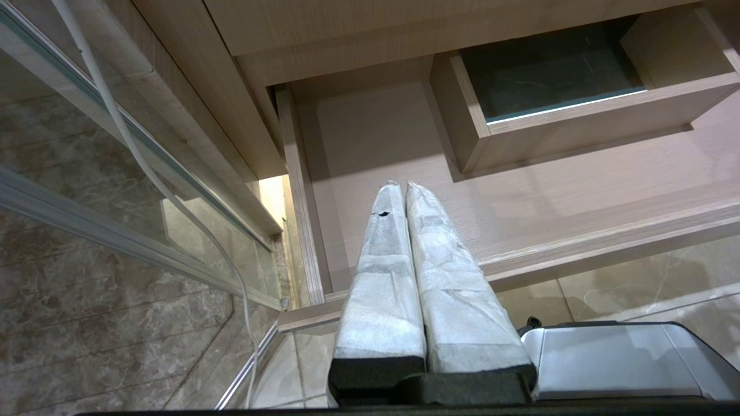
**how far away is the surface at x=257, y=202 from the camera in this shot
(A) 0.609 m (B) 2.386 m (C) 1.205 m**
(A)

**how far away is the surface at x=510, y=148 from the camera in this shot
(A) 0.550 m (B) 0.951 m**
(A)

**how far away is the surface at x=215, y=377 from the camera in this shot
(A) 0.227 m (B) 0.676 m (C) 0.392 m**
(B)

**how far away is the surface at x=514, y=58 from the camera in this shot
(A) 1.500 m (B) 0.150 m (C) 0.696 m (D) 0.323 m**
(C)

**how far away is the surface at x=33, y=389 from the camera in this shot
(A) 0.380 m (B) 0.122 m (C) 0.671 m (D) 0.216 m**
(C)

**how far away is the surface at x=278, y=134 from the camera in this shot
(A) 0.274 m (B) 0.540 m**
(B)

